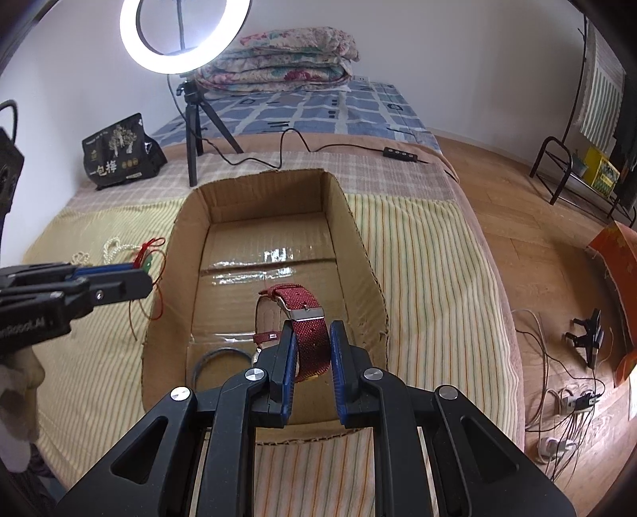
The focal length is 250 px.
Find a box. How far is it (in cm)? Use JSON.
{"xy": [244, 236], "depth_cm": 28.5}
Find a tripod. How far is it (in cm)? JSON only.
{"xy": [193, 96], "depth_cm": 31.5}
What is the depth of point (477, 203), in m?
0.875
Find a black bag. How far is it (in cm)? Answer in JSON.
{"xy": [120, 153], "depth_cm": 37.7}
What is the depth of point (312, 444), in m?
0.154
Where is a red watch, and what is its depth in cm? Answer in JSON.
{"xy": [297, 302], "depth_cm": 12.0}
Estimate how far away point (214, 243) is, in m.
0.278
